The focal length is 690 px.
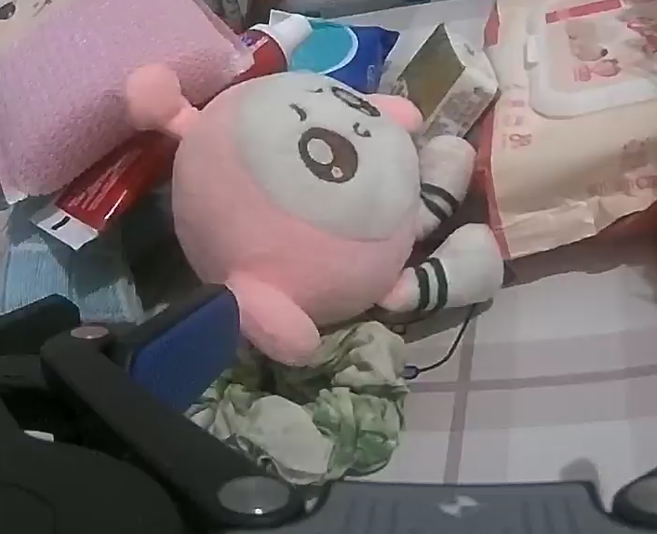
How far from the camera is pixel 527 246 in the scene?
24.8 cm

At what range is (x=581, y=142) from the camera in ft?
0.79

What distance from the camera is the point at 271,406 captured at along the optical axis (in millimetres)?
208

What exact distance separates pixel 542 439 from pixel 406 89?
17.0 cm

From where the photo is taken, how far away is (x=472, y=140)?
27.9 centimetres

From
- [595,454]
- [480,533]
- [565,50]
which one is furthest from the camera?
[565,50]

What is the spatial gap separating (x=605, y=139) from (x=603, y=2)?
115mm

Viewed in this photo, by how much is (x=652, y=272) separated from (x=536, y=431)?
82 mm

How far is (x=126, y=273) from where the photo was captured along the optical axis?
286mm

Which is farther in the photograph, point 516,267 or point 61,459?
point 516,267

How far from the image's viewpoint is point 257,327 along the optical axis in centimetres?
20.5

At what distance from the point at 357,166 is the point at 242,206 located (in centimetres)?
3.9

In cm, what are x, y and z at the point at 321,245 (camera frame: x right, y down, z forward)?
(-0.2, -0.7, 21.1)

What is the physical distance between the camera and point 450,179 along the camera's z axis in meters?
0.26

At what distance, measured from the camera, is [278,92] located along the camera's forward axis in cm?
22.4

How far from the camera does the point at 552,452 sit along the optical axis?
0.20 metres

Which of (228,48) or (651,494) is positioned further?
(228,48)

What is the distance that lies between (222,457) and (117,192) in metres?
0.21

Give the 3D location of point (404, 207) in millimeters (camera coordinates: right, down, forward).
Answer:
(25, -19, 225)

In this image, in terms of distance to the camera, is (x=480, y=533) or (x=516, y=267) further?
(x=516, y=267)

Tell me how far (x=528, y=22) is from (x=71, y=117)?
0.721 ft

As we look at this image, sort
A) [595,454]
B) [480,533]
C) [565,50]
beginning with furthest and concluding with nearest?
[565,50]
[595,454]
[480,533]

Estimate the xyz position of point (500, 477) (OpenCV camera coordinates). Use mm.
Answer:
(50, 67, 203)
